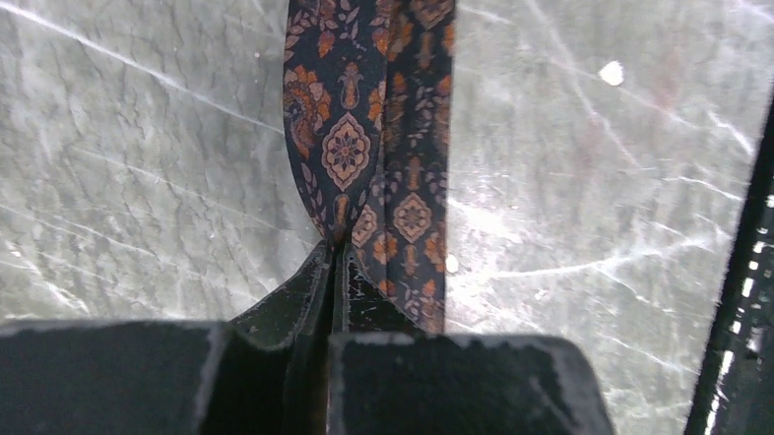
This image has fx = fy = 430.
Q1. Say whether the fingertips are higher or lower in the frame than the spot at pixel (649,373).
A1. higher

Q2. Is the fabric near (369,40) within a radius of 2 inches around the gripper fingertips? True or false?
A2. false

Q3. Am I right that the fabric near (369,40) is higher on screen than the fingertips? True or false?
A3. true

